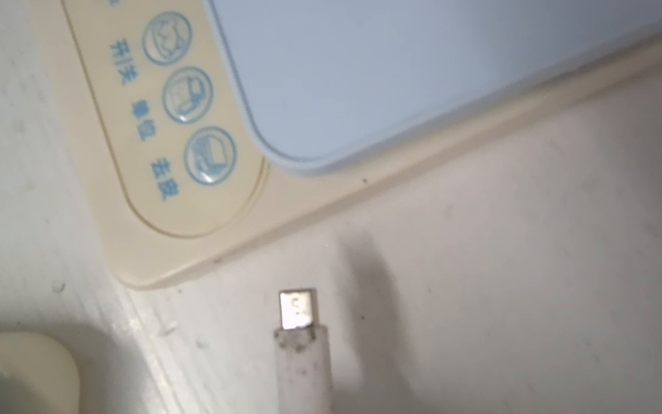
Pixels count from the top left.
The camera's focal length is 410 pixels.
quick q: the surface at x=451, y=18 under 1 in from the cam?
no

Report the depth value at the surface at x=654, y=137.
about 10.2 cm

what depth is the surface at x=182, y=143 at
about 11.2 cm

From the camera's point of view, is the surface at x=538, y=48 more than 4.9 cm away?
yes

